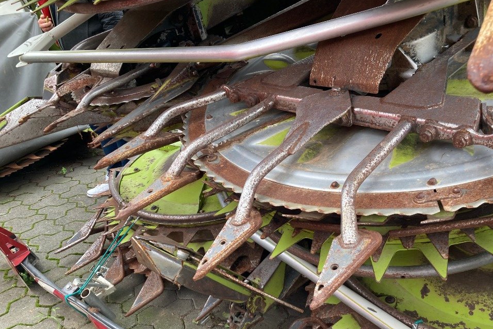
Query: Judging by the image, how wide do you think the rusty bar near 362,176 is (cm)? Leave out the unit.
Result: 3.9
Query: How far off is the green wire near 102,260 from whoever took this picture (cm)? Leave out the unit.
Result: 276.2
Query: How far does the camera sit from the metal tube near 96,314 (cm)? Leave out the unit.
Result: 263.1
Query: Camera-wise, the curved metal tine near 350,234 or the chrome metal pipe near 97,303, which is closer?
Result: curved metal tine
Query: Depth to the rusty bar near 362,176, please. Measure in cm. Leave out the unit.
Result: 176.7
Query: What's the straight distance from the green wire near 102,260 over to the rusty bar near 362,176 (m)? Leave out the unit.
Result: 1.358
